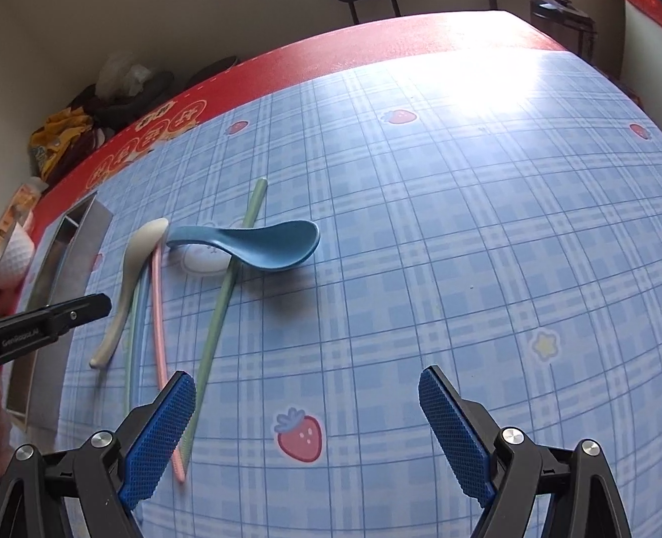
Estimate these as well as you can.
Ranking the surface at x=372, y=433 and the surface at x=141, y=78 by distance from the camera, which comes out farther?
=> surface at x=141, y=78
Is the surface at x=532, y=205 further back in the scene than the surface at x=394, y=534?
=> yes
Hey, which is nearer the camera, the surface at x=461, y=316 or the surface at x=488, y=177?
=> surface at x=461, y=316
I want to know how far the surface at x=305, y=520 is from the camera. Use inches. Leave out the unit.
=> 4.5
